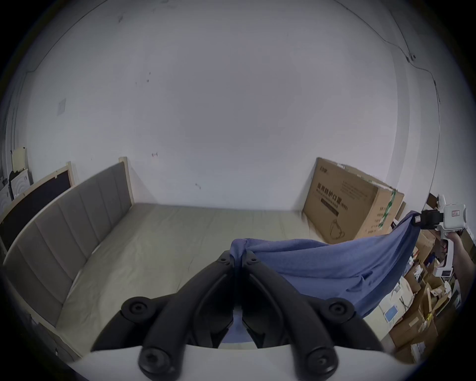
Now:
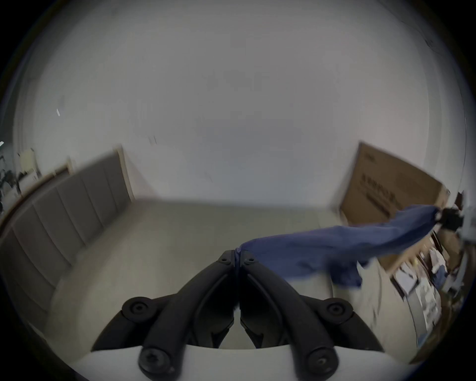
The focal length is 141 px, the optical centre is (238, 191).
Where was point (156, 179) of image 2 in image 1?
[156, 187]
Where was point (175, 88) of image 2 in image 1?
[176, 116]
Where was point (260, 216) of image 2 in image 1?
[237, 216]
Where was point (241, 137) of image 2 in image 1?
[223, 158]
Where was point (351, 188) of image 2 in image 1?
[310, 194]
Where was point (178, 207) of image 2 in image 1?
[174, 209]
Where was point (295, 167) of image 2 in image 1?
[263, 179]
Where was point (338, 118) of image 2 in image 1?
[298, 142]
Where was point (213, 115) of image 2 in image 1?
[204, 141]
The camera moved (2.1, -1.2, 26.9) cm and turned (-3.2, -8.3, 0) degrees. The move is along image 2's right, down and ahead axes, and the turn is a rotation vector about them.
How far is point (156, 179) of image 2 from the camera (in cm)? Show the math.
Match in image 1: (156, 187)
Lens distortion: too large to triangulate
Depth by eye: about 78.5 cm
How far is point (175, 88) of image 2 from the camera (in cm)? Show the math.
Match in image 1: (176, 116)
Lens distortion: too large to triangulate
Depth by eye: about 54.9 cm
